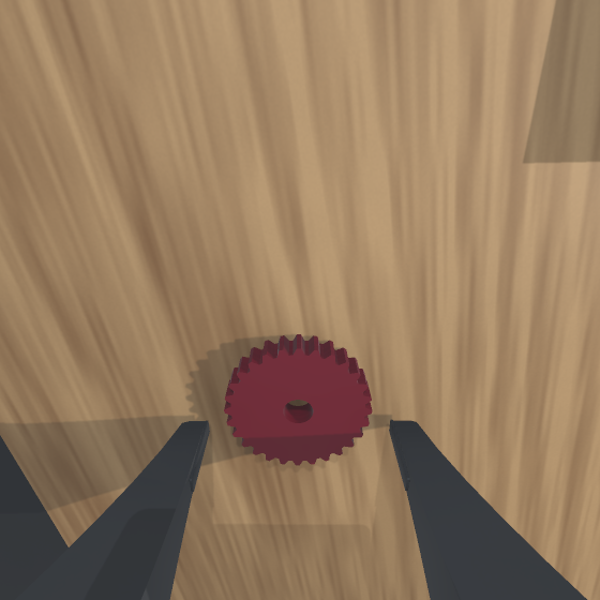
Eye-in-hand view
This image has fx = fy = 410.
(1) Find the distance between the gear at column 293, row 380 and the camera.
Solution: 11.3 centimeters
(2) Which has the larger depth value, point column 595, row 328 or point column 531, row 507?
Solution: point column 531, row 507
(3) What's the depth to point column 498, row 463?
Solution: 13.7 centimeters
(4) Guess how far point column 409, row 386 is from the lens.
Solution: 12.3 centimeters
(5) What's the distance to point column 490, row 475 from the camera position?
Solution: 14.0 centimeters
